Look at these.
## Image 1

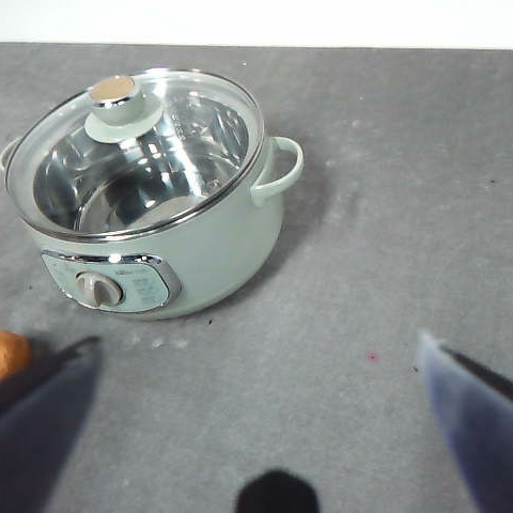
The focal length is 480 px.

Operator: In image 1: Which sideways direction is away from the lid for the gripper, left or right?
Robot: right
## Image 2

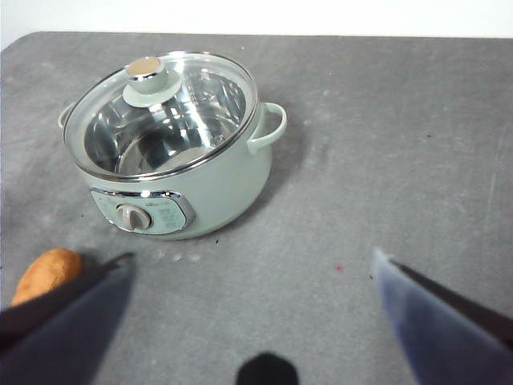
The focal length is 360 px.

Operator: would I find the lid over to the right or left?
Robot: left
